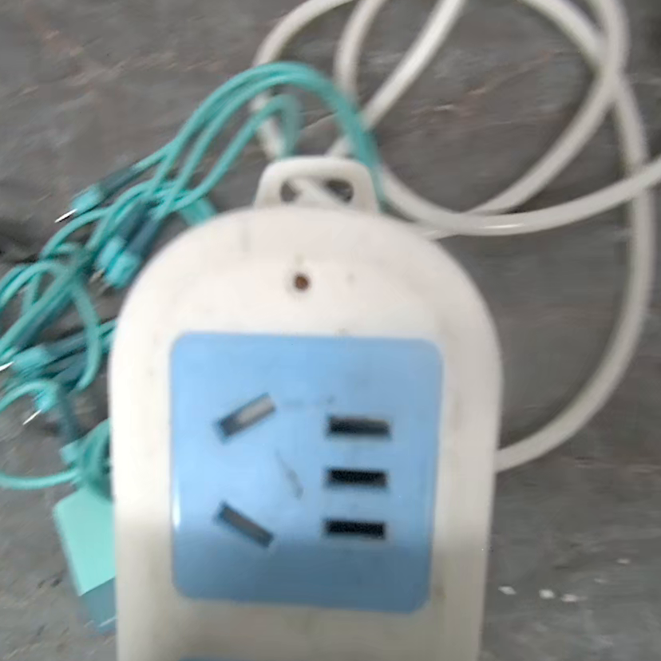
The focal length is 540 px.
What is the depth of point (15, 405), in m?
0.228
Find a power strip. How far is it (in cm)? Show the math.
Pixel: (308, 373)
Endpoints: (116, 541), (487, 541)
Apparent size = 487 - 116 = 371 px
Real size: about 4.9 cm
Depth = focal length * real size / apparent size = 540 * 4.9 / 371 = 7.1 cm
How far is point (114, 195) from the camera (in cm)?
23.9
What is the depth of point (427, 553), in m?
0.069
